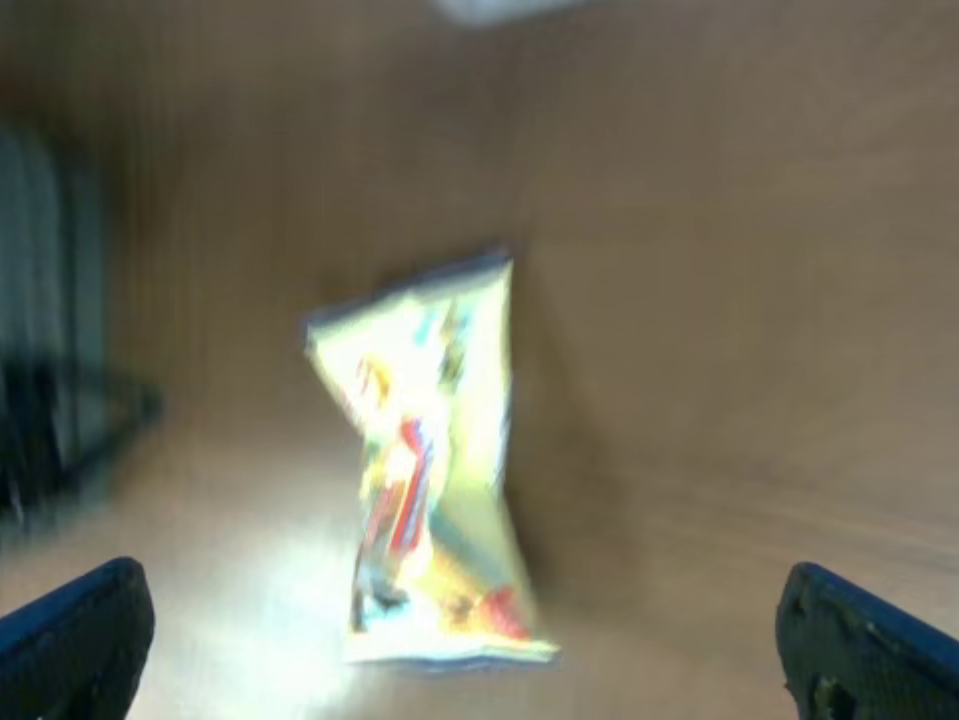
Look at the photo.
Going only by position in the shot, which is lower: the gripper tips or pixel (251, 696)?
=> pixel (251, 696)
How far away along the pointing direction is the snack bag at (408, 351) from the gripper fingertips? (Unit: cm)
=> around 26.6cm
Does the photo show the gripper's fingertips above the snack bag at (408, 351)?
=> no
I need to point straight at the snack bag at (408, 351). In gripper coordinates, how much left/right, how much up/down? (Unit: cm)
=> 3.2cm to the left / 7.8cm down
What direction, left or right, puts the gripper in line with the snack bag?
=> left
